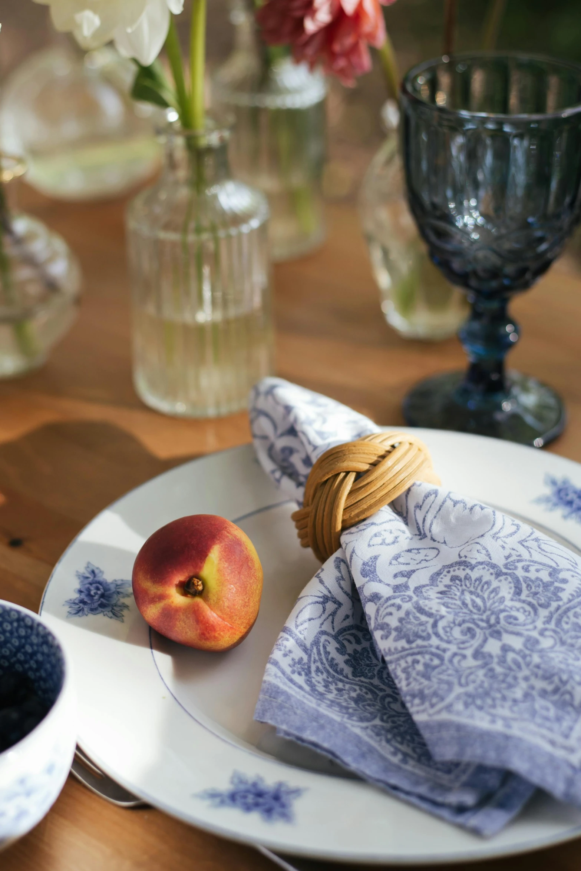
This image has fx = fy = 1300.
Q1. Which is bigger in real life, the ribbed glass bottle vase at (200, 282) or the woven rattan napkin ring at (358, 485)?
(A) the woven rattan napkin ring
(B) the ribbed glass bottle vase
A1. B

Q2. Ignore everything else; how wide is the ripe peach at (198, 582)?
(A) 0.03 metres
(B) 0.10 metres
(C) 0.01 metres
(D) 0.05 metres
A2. D

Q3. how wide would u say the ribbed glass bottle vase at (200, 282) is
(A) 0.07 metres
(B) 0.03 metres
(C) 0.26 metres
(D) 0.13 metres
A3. A

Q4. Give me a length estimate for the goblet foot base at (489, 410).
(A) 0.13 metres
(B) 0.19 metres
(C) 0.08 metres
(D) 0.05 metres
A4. C

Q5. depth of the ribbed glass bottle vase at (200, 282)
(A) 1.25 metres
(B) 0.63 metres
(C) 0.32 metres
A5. B

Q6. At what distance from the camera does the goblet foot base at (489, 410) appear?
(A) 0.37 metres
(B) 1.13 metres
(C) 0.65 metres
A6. C

